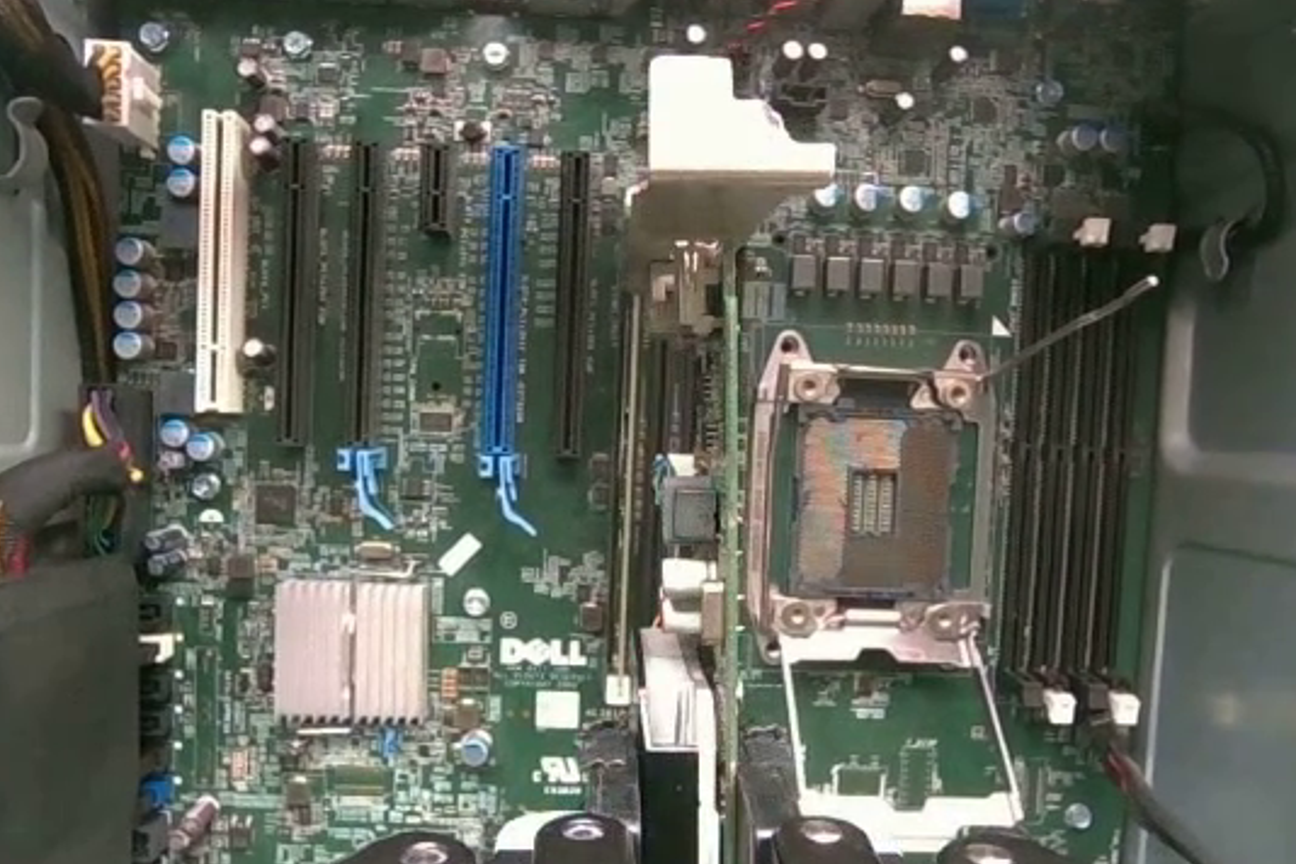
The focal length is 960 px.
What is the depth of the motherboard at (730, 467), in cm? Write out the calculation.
Physical size ≈ 30.3 cm
Edges: (158, 467), (1146, 467)
Size in the image = 1146 - 158 = 988 px
Depth = focal length × physical size / size in the image = 960 × 30.3 / 988 = 29.4 cm
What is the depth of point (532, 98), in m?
0.286
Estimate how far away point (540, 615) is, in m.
0.294
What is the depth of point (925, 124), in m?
0.293
